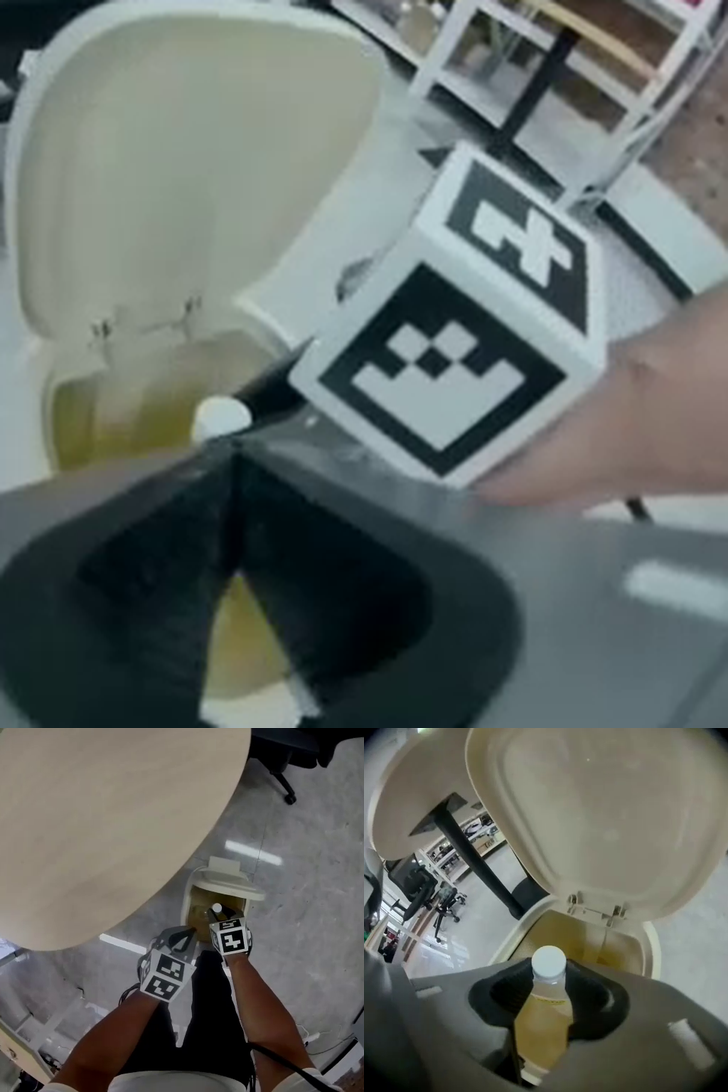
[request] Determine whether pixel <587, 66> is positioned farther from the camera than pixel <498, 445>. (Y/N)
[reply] Y
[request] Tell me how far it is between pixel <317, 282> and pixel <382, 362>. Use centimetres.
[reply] roughly 83.6 cm
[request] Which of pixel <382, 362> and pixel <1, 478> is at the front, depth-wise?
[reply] pixel <382, 362>
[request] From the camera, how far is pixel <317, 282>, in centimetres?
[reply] roughly 97.2 cm
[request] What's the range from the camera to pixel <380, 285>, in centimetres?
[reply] roughly 14.8 cm
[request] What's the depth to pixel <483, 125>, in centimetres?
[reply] roughly 223.4 cm
